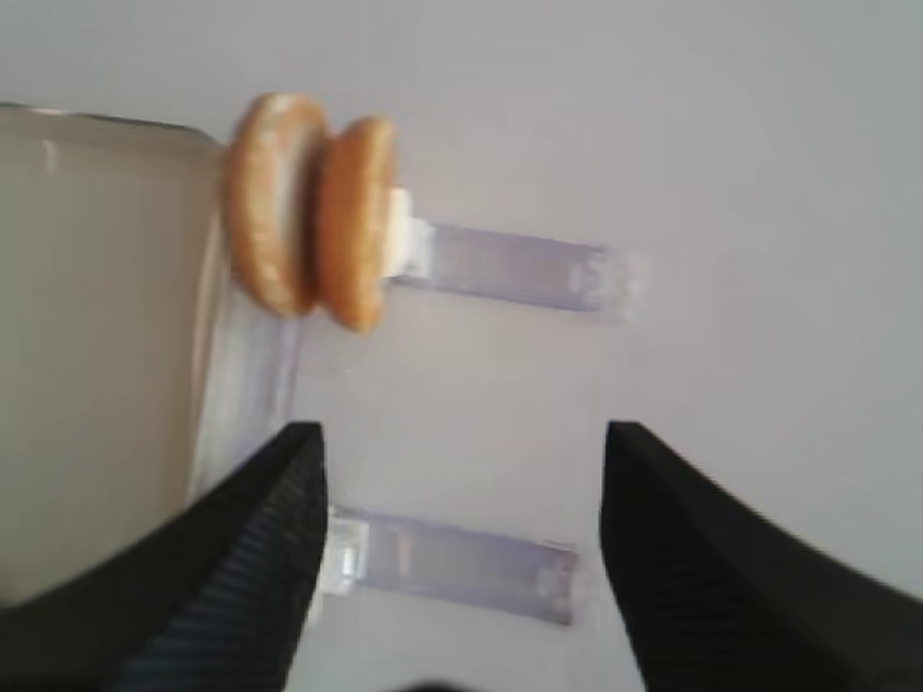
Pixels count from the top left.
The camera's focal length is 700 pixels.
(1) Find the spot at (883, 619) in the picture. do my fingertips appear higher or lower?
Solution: The fingertips are higher in the picture.
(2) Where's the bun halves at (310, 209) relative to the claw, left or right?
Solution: The bun halves at (310, 209) is positioned to the gripper's left.
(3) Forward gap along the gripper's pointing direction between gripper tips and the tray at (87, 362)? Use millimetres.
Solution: Looking down the gripper's axis, the fingertips are behind the tray at (87, 362) by 223 millimetres.
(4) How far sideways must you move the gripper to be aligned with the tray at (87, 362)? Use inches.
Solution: The off-center distance of the tray at (87, 362) from the gripper centerline is 7.4 inches to the left.
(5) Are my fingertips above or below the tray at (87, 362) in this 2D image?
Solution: In the 2D image, the fingertips are below the tray at (87, 362).
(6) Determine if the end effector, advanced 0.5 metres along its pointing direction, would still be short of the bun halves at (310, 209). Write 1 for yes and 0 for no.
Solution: 0
